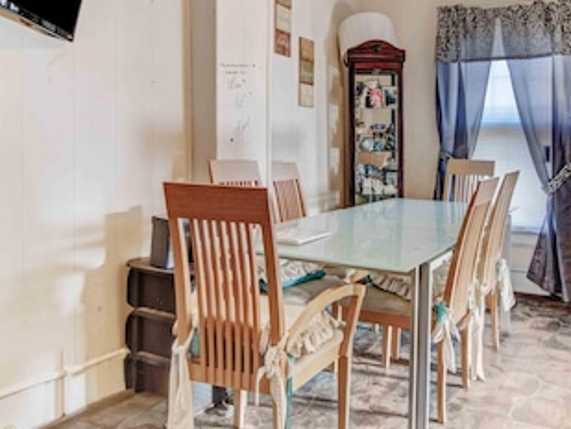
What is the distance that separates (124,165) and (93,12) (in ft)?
2.32

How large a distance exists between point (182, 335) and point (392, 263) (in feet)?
2.45

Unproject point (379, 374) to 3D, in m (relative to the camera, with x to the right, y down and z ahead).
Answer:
(0.51, 0.82, 2.84)

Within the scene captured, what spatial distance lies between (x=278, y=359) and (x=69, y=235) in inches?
48.0

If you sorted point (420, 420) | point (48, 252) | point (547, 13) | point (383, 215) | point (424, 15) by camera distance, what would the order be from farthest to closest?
point (424, 15), point (547, 13), point (383, 215), point (48, 252), point (420, 420)

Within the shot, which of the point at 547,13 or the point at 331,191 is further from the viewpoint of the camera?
the point at 331,191

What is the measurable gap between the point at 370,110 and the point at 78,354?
8.47 feet

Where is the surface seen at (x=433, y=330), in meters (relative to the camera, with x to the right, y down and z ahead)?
(0.61, 0.46, 2.15)

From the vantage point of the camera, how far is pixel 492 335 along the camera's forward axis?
3151 millimetres

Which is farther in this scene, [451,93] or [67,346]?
[451,93]

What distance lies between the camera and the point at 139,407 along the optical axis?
8.74ft

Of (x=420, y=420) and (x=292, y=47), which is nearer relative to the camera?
(x=420, y=420)

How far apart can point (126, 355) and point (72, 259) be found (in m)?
0.56

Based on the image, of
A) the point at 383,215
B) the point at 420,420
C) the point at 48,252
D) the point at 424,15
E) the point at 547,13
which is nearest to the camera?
the point at 420,420

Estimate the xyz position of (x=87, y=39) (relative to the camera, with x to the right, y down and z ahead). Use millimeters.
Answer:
(-852, -788, 2519)

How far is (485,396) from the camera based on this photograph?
2.50 metres

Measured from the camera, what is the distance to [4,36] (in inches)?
88.0

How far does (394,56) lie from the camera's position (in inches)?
157

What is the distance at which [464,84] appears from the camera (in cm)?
392

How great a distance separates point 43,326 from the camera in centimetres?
249

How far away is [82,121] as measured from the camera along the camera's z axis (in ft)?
8.29

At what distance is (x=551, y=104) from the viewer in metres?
3.55

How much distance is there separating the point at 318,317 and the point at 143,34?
1.69m
